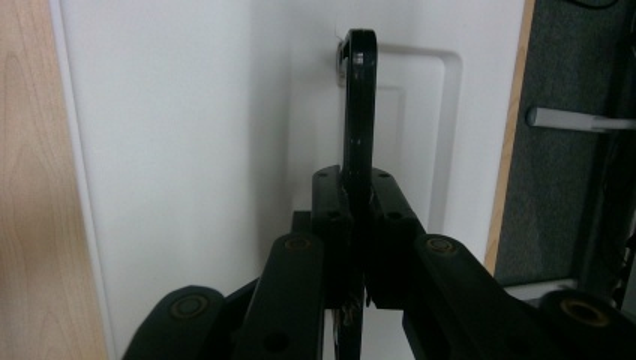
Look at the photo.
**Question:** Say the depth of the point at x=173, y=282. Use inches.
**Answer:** Approx. 8.0 inches.

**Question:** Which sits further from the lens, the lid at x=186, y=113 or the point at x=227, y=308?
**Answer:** The lid at x=186, y=113.

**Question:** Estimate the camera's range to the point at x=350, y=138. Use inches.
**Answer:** Approx. 3.4 inches.

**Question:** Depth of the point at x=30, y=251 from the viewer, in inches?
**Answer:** Approx. 9.4 inches.

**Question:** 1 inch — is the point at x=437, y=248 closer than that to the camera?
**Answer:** No.

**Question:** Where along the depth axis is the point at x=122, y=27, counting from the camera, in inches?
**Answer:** Approx. 6.5 inches.

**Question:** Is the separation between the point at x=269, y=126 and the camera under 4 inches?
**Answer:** No.

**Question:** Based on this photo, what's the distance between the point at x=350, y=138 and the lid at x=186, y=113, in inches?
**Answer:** Approx. 5.0 inches.

